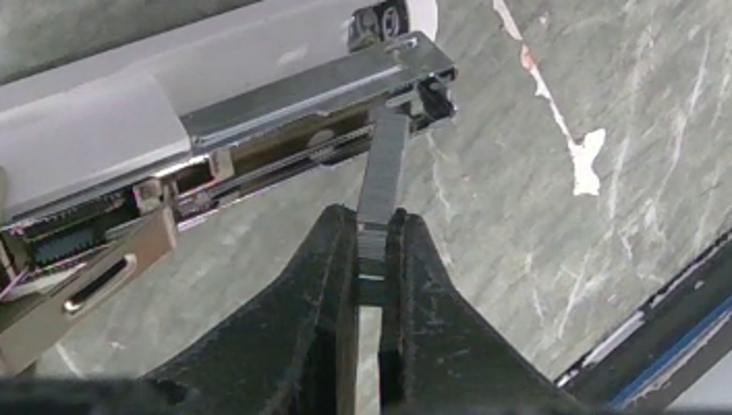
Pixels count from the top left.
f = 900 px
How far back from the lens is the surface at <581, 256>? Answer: 0.324m
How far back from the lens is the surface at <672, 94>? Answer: 0.284m
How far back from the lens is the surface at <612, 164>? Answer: 0.293m
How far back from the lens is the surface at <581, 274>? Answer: 0.334m
